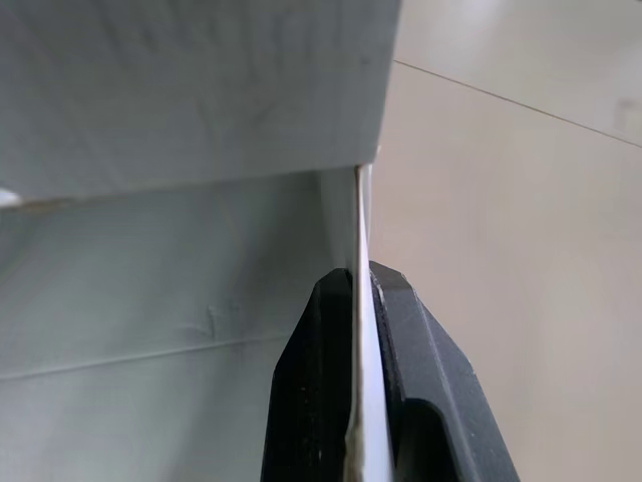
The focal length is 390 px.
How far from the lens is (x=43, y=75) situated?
68mm

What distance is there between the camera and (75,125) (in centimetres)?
8.1

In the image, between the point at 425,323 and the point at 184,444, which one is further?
the point at 184,444

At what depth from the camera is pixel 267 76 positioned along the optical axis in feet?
0.231

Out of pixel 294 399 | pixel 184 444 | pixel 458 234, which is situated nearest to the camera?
pixel 294 399

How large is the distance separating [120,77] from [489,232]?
0.405 feet

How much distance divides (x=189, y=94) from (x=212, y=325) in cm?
7.7

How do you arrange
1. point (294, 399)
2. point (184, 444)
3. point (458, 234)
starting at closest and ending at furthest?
1. point (294, 399)
2. point (184, 444)
3. point (458, 234)

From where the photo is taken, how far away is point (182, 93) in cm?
7.5

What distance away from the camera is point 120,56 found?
0.067 m

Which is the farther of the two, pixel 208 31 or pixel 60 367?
pixel 60 367

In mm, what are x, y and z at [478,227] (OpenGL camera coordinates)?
(56, 6, -143)

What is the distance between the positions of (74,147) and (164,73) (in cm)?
3.3

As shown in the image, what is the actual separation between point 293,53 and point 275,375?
0.177ft

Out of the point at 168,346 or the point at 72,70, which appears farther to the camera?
the point at 168,346

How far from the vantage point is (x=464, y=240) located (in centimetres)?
14.0

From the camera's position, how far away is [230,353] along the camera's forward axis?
0.124 m

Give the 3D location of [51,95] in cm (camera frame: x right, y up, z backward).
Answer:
(-5.1, 2.7, -7.3)

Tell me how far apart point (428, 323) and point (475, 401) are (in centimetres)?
1.4

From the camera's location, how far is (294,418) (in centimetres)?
6.0

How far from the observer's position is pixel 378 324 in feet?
0.223

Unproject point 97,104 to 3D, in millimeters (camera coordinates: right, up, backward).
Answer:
(-44, 27, -75)

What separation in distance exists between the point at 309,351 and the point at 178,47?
56 millimetres
